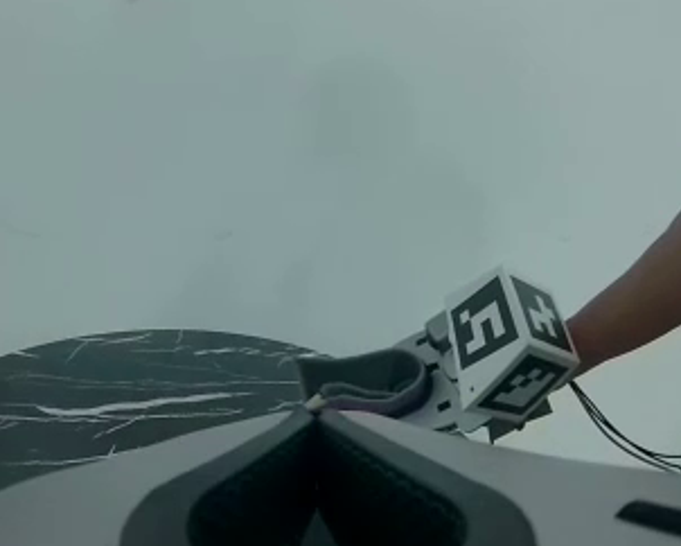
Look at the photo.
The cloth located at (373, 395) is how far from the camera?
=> 27.9 centimeters
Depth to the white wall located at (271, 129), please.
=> 76.1 centimeters
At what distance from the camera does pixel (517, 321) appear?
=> 20.0 centimeters
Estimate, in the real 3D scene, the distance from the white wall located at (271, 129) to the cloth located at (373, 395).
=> 68.5 centimeters
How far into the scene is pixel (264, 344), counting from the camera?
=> 67.2 centimeters
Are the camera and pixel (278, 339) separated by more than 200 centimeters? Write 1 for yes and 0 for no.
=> 0
